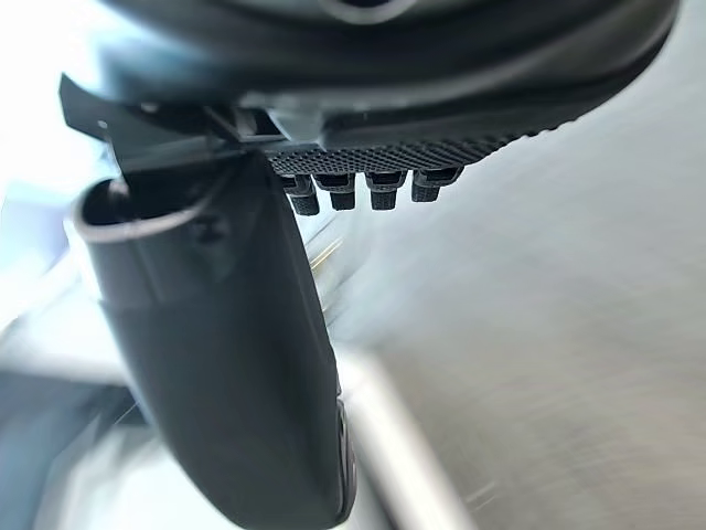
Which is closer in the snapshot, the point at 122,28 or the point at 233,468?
the point at 122,28

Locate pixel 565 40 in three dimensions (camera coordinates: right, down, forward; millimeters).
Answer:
(28, -31, 44)

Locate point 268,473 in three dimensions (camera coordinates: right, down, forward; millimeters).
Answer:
(-21, 48, 80)

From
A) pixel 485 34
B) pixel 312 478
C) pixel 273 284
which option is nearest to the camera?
pixel 485 34

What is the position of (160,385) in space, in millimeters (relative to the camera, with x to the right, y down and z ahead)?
(-37, 22, 63)

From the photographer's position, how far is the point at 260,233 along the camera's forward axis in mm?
62

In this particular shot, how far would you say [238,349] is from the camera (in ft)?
0.210

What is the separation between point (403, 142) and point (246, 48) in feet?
0.101

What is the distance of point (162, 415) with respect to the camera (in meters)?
0.067

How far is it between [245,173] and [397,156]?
35mm

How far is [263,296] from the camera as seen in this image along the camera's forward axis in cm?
6.4

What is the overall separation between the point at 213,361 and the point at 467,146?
2.53 inches

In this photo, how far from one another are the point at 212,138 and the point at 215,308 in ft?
0.097

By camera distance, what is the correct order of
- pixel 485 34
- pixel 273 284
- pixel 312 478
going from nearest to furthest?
pixel 485 34
pixel 273 284
pixel 312 478

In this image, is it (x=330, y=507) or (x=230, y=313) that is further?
(x=330, y=507)

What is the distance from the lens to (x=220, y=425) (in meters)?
0.070

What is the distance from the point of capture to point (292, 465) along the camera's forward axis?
81 mm

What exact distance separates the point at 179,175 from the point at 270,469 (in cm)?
6.8

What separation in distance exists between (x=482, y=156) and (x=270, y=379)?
6.6cm

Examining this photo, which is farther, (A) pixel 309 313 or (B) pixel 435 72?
(A) pixel 309 313

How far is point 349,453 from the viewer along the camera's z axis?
0.104 metres

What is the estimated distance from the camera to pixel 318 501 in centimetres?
8.9

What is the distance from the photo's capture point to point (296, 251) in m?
0.073
